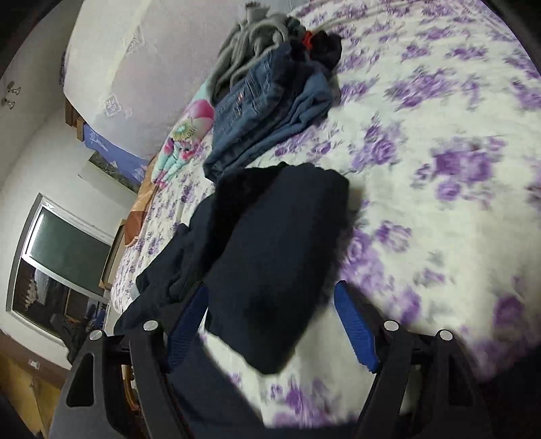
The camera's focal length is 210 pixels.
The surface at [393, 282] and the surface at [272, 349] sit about 8.0cm from each other.
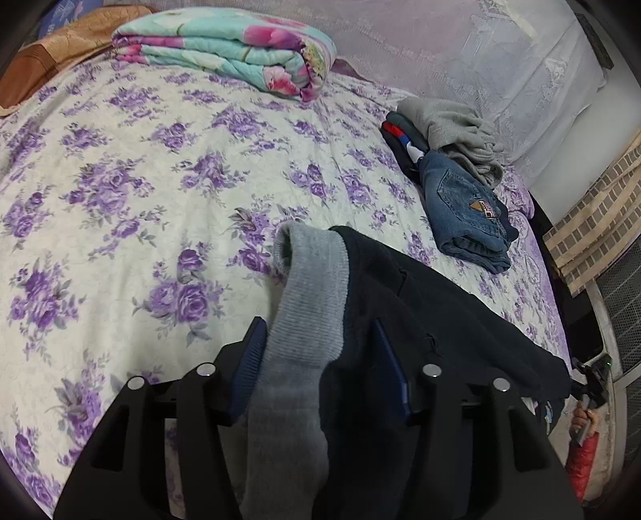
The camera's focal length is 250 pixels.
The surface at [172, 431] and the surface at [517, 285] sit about 62.1cm from each other.
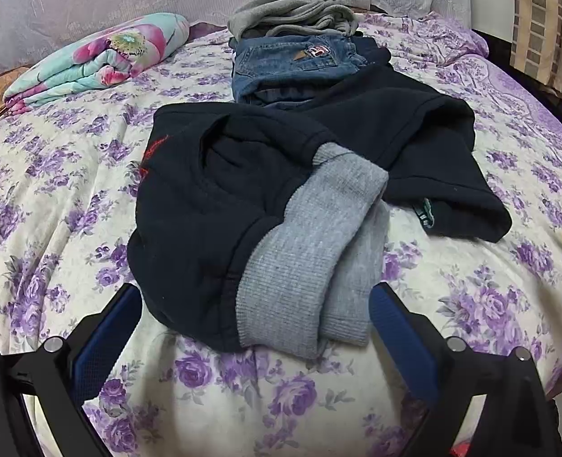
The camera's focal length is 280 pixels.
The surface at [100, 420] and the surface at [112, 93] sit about 47.1cm from each other.
